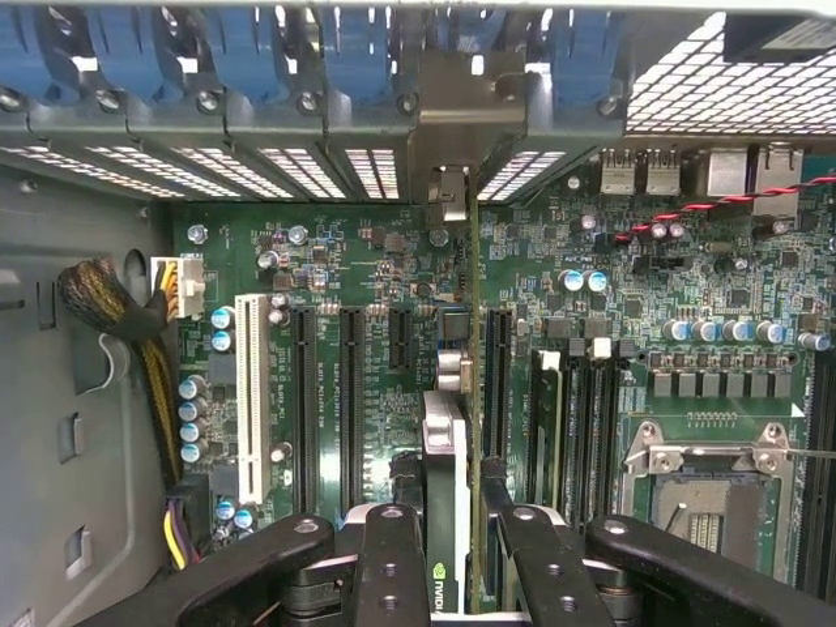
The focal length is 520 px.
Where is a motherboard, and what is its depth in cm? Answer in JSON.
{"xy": [645, 365], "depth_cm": 22.0}
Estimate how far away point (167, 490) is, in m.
0.22
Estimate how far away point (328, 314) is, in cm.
21.7
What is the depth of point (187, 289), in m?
0.20
